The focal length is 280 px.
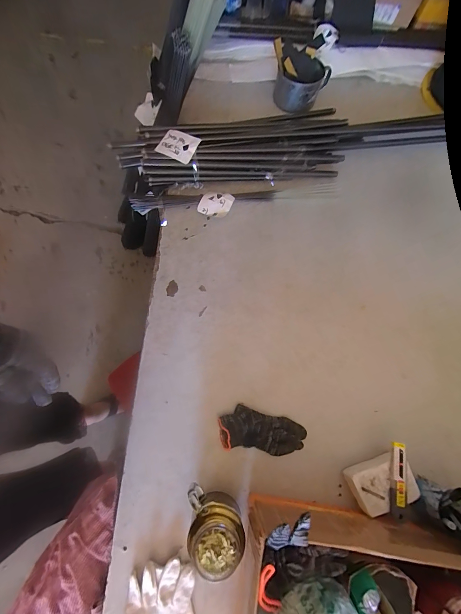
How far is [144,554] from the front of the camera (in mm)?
484

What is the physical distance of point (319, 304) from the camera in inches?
25.84

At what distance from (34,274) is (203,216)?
0.968 m

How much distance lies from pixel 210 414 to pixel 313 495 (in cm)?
24.9

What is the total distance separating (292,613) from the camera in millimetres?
344

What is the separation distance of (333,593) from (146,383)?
438 millimetres

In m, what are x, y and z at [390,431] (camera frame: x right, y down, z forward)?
(0.329, 0.257, 0.568)

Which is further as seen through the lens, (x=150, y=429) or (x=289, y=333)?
(x=289, y=333)

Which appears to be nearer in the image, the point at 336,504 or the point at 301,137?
the point at 336,504

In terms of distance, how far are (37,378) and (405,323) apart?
709 mm

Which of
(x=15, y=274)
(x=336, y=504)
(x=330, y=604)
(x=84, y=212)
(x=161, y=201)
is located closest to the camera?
(x=330, y=604)

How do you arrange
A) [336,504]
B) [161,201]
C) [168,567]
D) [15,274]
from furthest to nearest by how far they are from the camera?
[15,274]
[161,201]
[336,504]
[168,567]

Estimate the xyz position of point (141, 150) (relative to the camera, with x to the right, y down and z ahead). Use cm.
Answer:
(-22.4, -39.7, 69.7)

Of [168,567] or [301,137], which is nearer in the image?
[168,567]

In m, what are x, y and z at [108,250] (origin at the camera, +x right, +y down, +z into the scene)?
(-0.575, -0.269, 1.302)

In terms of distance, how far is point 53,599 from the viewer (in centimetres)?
48.9

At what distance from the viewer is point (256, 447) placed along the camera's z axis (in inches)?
21.45

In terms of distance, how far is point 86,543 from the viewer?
1.674 feet

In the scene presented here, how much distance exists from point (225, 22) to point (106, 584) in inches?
55.55

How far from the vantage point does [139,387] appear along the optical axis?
22.90 inches

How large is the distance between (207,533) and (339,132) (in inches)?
37.56

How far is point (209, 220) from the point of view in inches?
27.86

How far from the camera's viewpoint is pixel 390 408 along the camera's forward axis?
583mm
